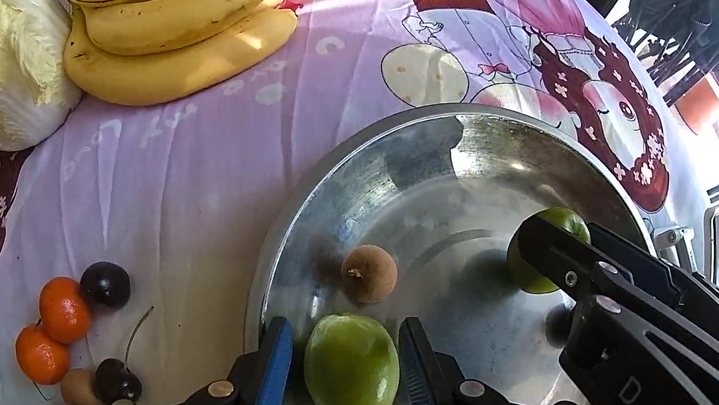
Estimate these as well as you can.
With image x growing to the right, if the target is the small brown fruit at (370, 274) and the gripper is at the dark cherry at (104, 284), is the error (target x minus gripper x) positive or negative? -> positive
After flipping this image so left swaps with right, is the dark cherry at (104, 284) on the right or left? -> right
